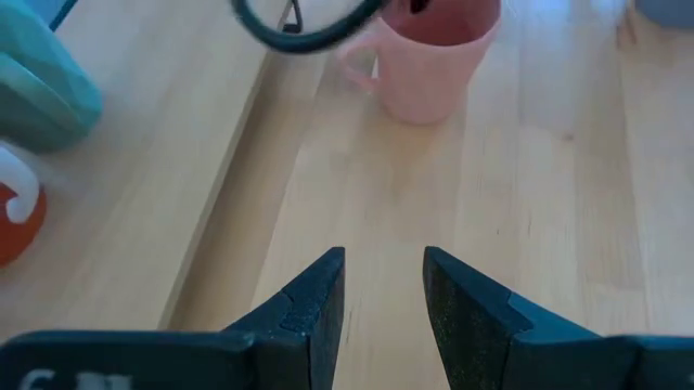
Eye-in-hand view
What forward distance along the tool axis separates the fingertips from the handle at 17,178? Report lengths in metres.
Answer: approximately 0.075 m
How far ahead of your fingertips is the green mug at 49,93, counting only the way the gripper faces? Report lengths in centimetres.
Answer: approximately 11.8 cm
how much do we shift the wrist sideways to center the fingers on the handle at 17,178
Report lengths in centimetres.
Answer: left by 18.2 cm
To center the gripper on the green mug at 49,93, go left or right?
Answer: left
